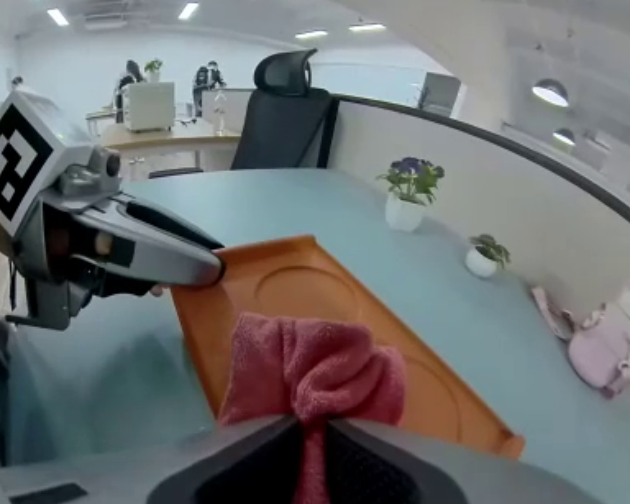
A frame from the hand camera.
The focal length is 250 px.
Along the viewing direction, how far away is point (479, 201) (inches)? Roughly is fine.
approx. 21 in

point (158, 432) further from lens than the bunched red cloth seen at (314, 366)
yes

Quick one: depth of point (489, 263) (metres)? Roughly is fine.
approx. 0.40 m

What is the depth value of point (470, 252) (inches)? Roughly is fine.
approx. 17 in

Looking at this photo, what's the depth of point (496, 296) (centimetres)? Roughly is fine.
approx. 38 cm

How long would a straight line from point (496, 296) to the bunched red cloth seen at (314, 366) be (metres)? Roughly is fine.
approx. 0.42 m

